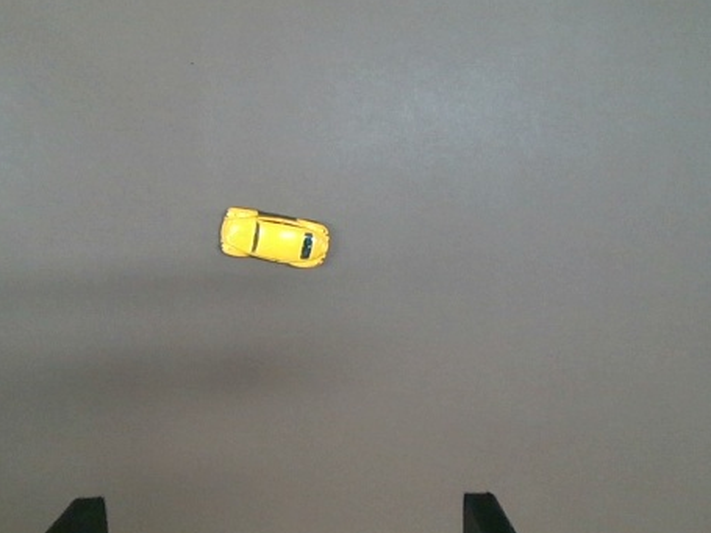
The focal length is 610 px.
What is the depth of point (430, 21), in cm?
58.1
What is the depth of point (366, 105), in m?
0.595
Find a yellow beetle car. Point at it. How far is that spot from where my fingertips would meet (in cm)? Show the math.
Where the fingertips would meet: pixel (287, 504), depth ≈ 16.4 cm
Yellow beetle car: pixel (289, 241), depth ≈ 57.5 cm
Ahead = object depth − fingertip depth = 57.5 − 16.4 = 41.1 cm
Right of the fingertips ≈ -2.5 cm
Down from the fingertips ≈ -10.0 cm
Distance = √(ahead² + right² + down²) = √(41.1² + (-2.5)² + (-10.0)²) = 42.4 cm
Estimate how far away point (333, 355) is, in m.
0.637
